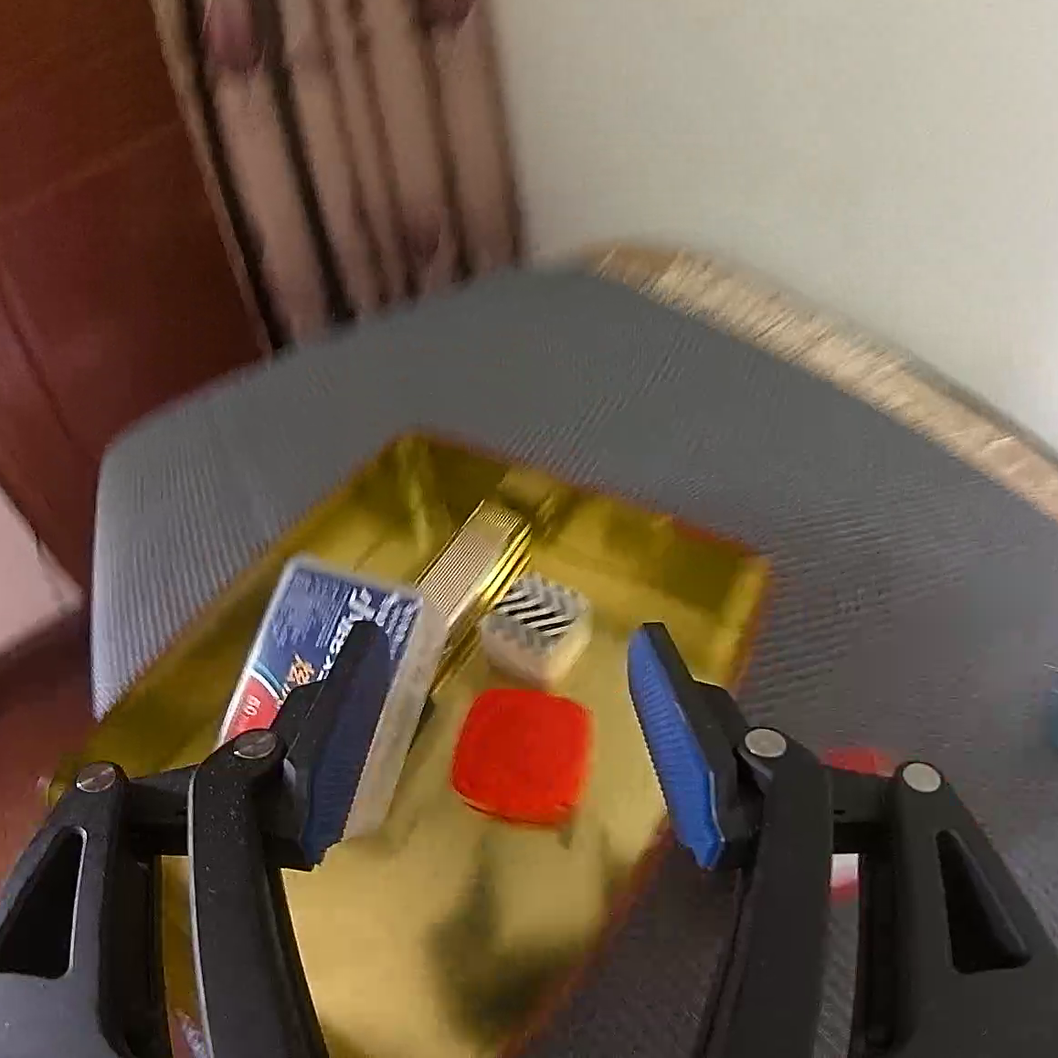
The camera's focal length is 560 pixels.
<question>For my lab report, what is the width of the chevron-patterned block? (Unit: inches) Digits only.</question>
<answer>1.5</answer>
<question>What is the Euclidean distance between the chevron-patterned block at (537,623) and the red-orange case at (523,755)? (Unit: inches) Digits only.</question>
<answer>1.9</answer>
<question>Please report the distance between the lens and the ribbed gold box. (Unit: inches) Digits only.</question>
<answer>9.5</answer>
